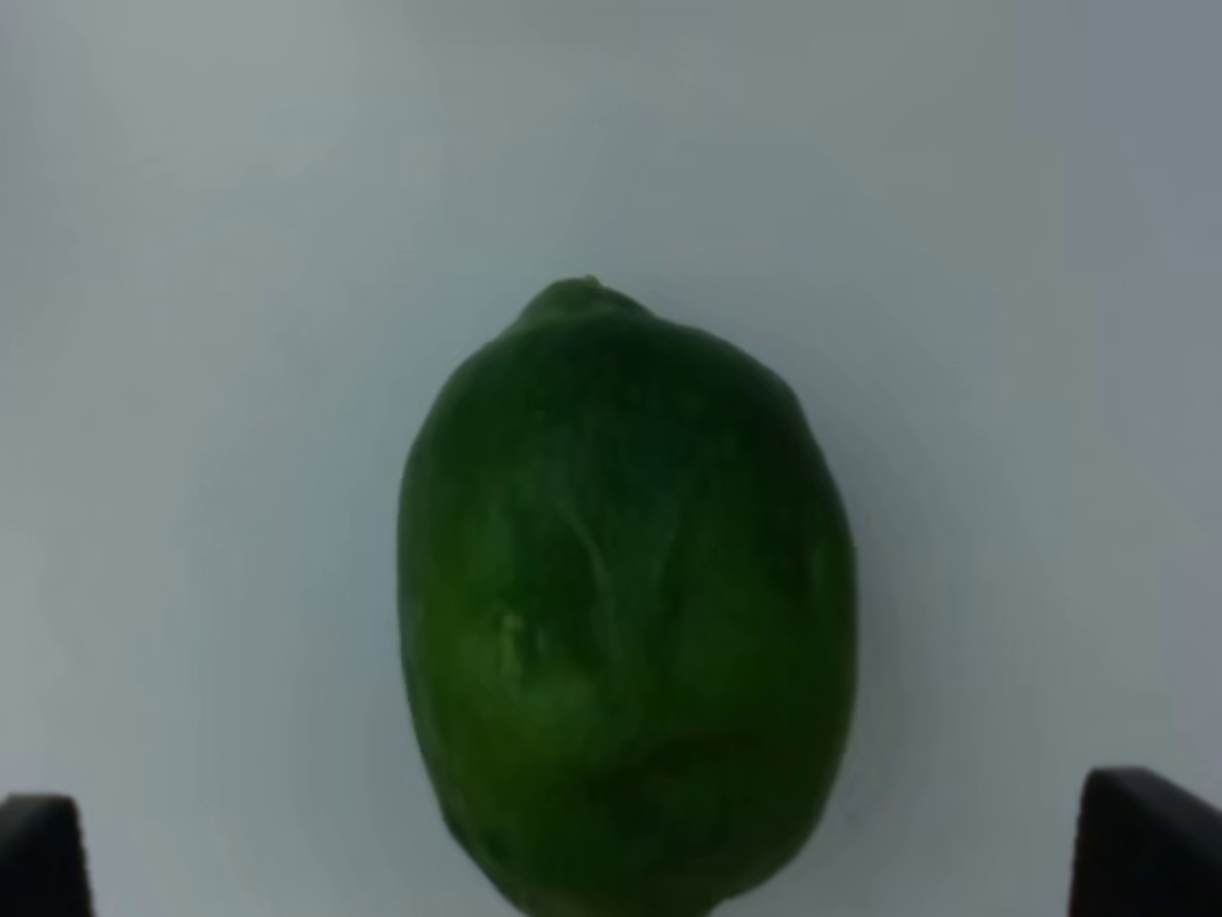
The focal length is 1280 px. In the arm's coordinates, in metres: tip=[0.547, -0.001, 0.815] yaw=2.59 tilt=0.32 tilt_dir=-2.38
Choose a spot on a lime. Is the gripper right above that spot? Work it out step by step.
Lime: pixel (629, 610)
Spot straight below the gripper: (555, 771)
Offset right in the image: about 0.009 m
Offset up in the image: about 0.018 m
Image right, in the arm's axes = (cos(yaw), sin(yaw)) = (cos(2.59), sin(2.59)) = (-0.852, 0.524)
Image up, in the arm's axes = (-sin(yaw), cos(yaw)) = (-0.524, -0.852)
Move = offset right * image right + offset up * image up = 0.009 * (-0.852, 0.524) + 0.018 * (-0.524, -0.852) = (-0.017, -0.011) m
New position = tip + move = (0.547, -0.001) + (-0.017, -0.011) = (0.530, -0.012) m
Length of the move = sqrt((-0.017)^2 + (-0.011)^2) = 0.02025 m
Lined up (within 0.02 m)? 0.02025 >= 0.02, so no
